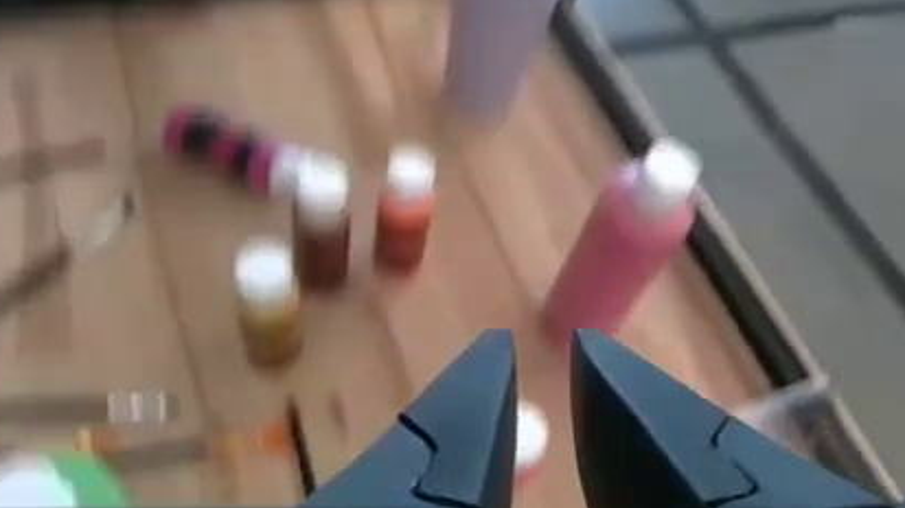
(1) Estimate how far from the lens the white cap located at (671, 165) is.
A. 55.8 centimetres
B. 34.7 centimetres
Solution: B
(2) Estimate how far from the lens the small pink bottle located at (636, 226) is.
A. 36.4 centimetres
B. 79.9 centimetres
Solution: A
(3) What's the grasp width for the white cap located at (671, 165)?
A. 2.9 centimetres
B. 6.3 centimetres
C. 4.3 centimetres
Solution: A
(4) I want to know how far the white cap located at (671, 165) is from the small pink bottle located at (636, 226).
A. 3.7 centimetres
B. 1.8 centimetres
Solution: A
